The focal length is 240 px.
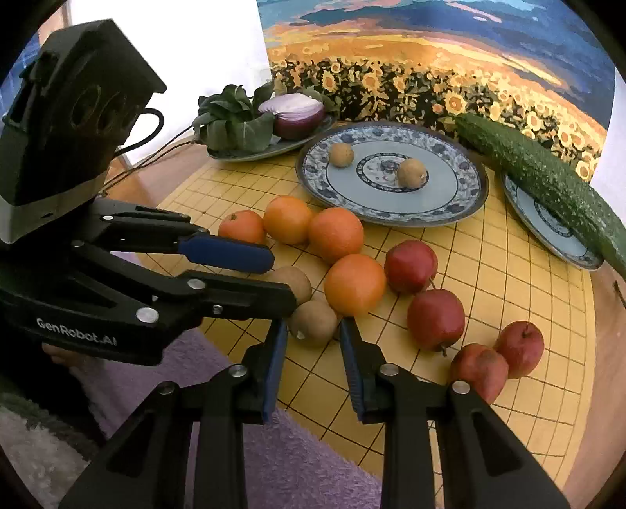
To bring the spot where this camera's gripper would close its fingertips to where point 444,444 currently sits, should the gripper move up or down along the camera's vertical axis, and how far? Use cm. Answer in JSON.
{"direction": "down", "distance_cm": 2.1}

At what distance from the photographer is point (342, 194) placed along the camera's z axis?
18.6cm

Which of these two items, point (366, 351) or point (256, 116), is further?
point (256, 116)

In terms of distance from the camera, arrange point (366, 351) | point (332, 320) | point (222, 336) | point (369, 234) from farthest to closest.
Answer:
1. point (369, 234)
2. point (222, 336)
3. point (332, 320)
4. point (366, 351)

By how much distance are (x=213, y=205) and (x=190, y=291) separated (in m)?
0.17

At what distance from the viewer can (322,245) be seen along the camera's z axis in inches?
5.46

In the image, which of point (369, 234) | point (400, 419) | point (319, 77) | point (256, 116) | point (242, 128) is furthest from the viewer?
point (319, 77)

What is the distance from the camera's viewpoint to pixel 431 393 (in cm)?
6.6

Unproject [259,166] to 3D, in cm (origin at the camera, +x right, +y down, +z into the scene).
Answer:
(-6.0, -10.6, 24.7)

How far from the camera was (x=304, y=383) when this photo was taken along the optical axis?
114 mm

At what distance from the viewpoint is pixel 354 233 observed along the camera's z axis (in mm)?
132

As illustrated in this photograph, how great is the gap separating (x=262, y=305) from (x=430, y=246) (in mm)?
118

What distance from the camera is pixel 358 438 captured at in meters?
0.09

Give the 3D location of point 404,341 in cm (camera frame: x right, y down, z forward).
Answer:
(4.9, 4.3, 11.9)

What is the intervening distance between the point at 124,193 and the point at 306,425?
44.3 centimetres

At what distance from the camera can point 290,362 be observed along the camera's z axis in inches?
4.82

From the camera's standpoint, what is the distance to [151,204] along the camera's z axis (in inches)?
10.15

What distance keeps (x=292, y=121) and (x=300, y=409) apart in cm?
25.1

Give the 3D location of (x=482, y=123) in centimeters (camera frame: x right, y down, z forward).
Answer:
(16.5, -13.6, 16.3)

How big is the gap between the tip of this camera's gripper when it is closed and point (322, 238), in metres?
0.05

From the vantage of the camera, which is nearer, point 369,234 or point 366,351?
point 366,351

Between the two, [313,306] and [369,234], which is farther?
[369,234]

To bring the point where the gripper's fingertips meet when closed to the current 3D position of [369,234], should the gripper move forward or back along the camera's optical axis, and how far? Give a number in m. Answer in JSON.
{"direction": "forward", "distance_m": 0.037}

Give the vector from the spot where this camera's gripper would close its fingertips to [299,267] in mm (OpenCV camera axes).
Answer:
(-11, -33, 30)

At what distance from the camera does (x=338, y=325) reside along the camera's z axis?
12.5 cm

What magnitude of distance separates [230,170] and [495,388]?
30.2 centimetres

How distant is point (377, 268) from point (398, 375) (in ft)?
0.19
